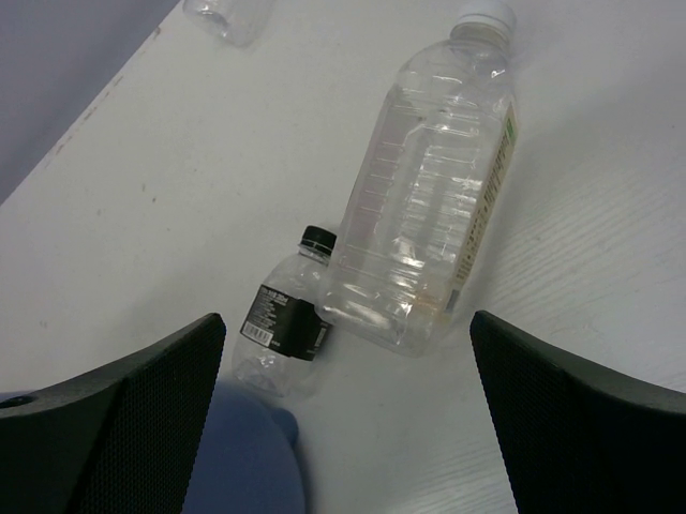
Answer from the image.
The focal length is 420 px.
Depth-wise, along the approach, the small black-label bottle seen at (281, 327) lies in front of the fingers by 81 mm.
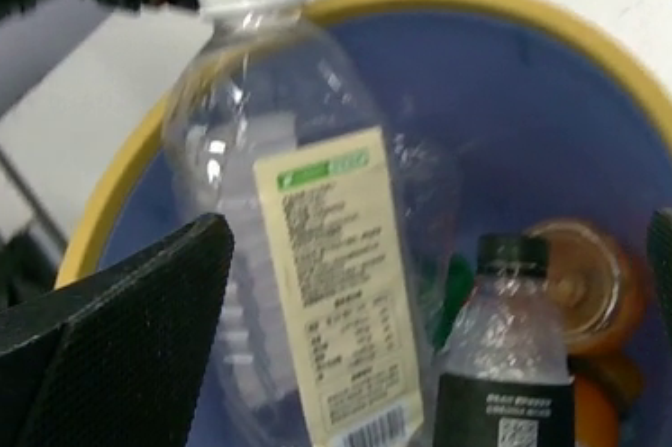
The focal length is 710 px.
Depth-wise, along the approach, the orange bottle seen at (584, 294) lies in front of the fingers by 69 mm.
